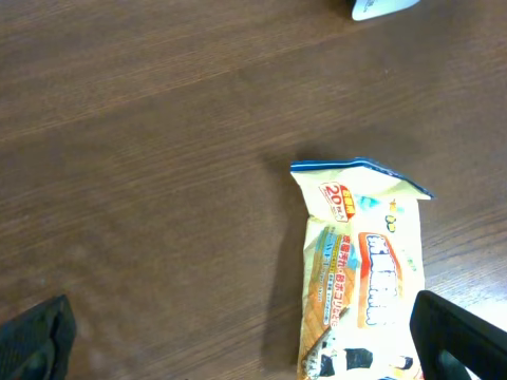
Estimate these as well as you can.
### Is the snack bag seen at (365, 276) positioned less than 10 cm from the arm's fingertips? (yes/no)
no

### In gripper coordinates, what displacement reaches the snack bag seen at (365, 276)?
10.4 cm right, 12.3 cm down, 16.1 cm forward

